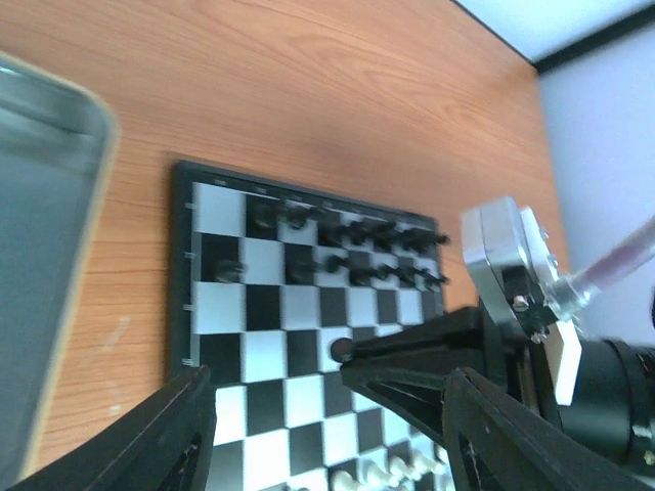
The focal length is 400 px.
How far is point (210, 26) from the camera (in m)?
0.30
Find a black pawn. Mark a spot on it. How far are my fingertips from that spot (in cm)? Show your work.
Where the fingertips would meet: pixel (329, 393), depth: about 9.5 cm
Black pawn: pixel (228, 270), depth: about 25.3 cm
Ahead = object depth - fingertip depth = 25.3 - 9.5 = 15.8 cm
Right of the fingertips: about -6.2 cm
Down from the fingertips: about -2.0 cm
Distance = sqrt(ahead^2 + right^2 + down^2) = sqrt(15.8^2 + (-6.2)^2 + (-2.0)^2) = 17.1 cm
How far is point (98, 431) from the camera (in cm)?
21.2
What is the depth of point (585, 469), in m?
0.05
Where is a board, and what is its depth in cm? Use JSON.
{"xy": [292, 427], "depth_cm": 26.9}
